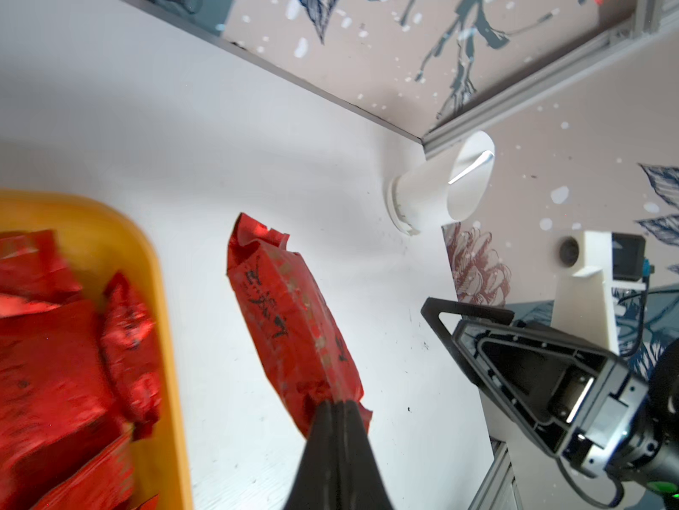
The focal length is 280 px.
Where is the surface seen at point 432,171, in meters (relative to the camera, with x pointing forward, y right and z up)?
(0.479, 0.156, 0.132)

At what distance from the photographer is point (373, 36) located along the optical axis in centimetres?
45.8

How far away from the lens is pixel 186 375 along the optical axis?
0.827 ft

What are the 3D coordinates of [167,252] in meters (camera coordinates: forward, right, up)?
(0.260, -0.157, 0.002)

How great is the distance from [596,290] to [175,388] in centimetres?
28.9

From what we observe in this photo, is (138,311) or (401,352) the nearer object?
(138,311)

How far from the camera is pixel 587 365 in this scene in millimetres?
170

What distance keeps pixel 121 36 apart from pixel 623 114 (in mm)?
787

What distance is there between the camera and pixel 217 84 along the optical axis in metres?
0.333

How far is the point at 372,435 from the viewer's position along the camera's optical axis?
1.296 feet

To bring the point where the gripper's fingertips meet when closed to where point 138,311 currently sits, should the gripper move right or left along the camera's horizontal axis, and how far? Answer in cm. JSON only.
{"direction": "left", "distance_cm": 13.2}

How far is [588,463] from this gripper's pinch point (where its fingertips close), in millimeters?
161

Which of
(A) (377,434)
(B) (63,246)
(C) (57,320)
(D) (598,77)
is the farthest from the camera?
(D) (598,77)

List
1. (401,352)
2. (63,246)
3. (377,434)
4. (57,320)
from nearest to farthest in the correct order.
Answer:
(57,320) → (63,246) → (377,434) → (401,352)

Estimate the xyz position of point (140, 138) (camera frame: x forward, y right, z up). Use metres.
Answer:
(0.264, -0.186, 0.102)

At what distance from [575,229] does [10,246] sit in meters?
0.808

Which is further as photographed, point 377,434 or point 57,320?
point 377,434

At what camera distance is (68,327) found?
6.79 inches

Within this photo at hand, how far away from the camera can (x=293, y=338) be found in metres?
0.097

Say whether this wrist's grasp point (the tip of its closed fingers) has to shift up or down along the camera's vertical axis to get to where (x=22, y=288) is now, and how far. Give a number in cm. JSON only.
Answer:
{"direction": "up", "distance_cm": 2.9}

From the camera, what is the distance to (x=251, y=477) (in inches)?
10.74

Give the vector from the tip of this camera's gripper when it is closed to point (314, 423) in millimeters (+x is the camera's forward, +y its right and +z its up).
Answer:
(-13, -7, 3)

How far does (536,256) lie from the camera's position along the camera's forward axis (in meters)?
0.640

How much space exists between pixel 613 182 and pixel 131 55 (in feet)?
2.551

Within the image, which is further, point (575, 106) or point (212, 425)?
point (575, 106)

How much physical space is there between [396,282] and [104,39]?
47.0cm

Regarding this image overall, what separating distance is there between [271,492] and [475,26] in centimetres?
69.4
